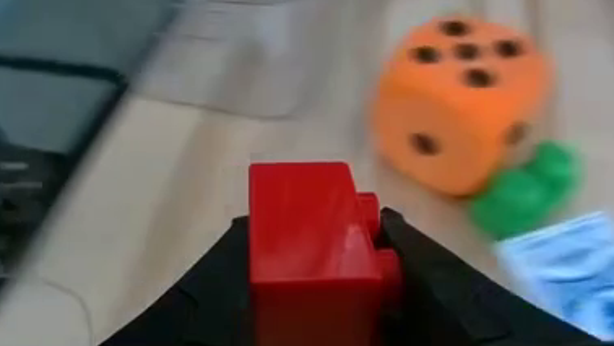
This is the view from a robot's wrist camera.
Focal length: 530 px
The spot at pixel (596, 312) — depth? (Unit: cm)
Around 26.8 cm.
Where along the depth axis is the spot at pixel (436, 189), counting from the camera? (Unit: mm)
Looks like 334 mm.
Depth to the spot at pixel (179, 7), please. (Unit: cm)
Roughly 48.6 cm.
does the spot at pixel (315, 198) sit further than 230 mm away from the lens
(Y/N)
N
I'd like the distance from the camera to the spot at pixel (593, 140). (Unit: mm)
It's 366 mm away.
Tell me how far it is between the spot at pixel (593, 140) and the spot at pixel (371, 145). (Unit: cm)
The distance is about 14.8 cm.
